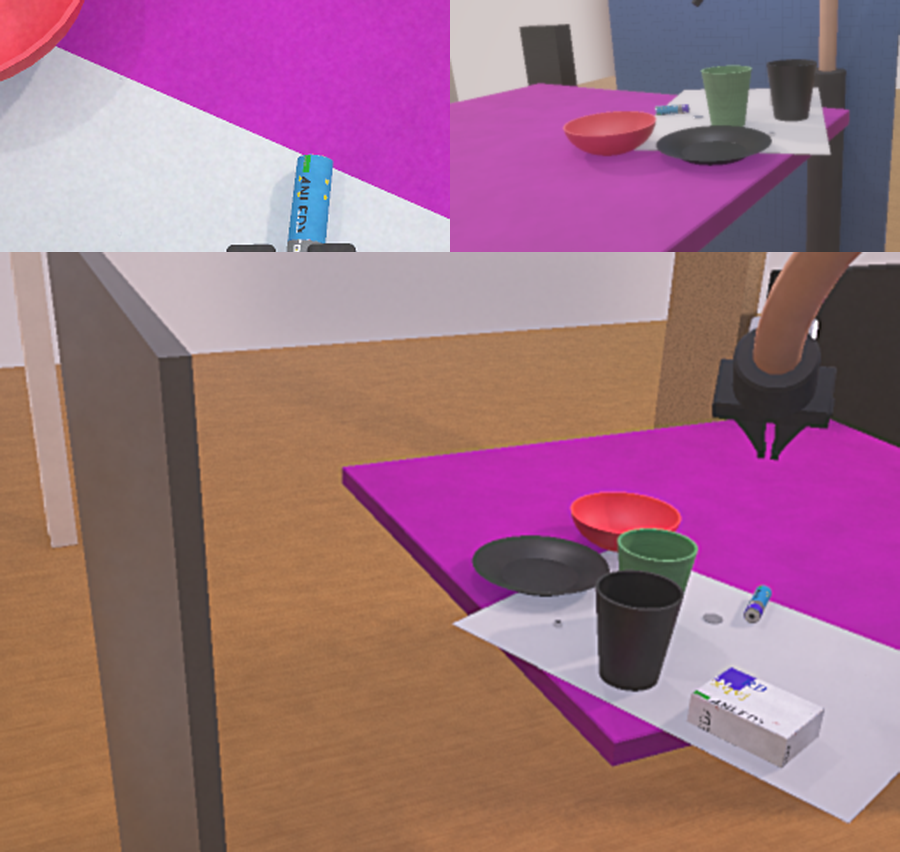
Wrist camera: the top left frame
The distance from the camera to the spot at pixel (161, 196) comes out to 32.2 centimetres.
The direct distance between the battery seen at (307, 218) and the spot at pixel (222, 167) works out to 5.5 centimetres.
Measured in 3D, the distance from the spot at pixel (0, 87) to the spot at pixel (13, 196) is 6.1 centimetres.
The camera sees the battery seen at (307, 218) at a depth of 29.5 centimetres.
